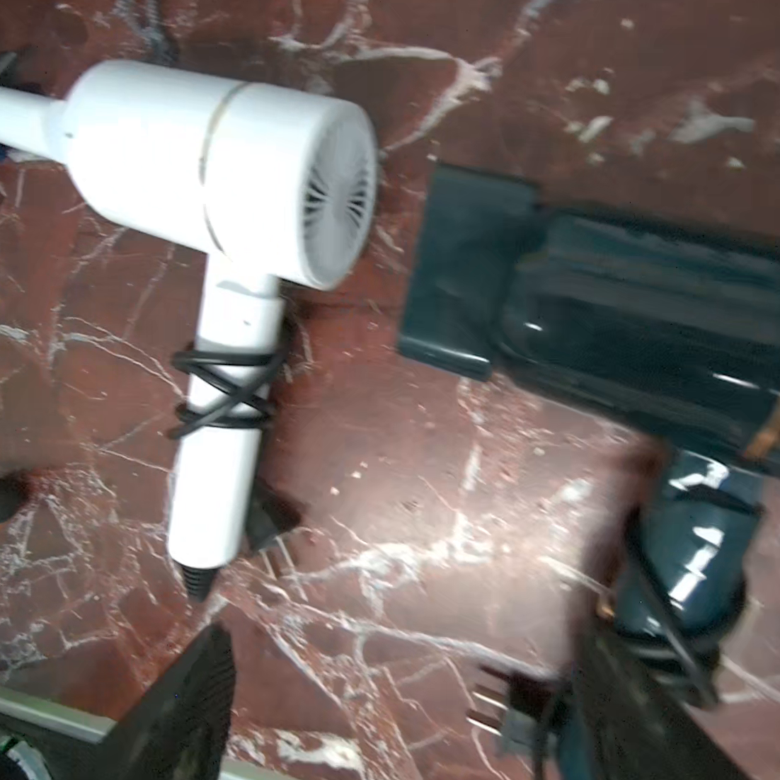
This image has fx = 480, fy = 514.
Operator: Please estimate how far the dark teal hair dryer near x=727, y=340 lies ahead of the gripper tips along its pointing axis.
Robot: 6 centimeters
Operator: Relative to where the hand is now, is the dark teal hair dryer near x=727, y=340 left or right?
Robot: Right
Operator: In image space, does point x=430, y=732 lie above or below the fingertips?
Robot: Below
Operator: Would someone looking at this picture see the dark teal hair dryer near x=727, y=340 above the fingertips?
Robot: Yes
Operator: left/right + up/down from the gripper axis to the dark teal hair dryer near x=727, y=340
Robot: 9 centimeters right and 4 centimeters up
